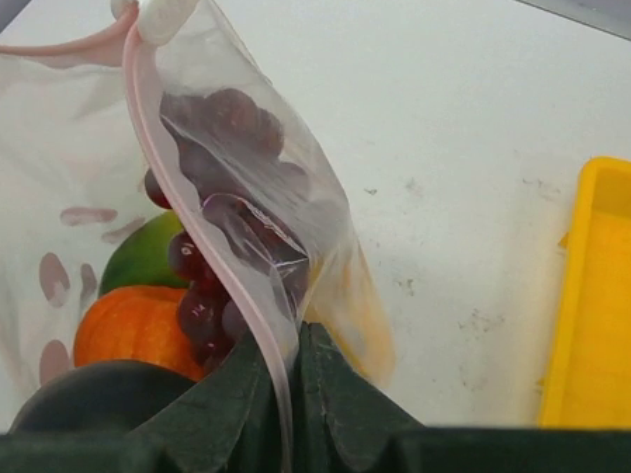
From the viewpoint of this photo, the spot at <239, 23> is 657 mm away.
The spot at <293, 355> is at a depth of 114 mm.
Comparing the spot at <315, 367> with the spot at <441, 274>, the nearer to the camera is the spot at <315, 367>.
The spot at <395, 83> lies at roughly 617 mm from the camera.
